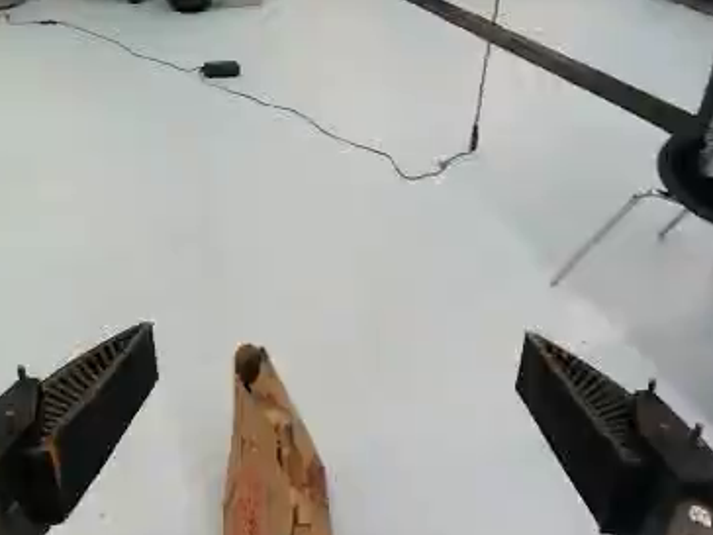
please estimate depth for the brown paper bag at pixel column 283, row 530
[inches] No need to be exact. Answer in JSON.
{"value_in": 25}
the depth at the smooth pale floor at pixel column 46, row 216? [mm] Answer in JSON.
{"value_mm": 1535}
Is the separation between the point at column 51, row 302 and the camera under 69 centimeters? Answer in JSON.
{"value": false}
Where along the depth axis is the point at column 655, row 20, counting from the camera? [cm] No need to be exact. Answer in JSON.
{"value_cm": 344}
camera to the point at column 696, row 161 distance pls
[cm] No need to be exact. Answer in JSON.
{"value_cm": 105}
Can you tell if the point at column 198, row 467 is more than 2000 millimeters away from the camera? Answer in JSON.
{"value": false}
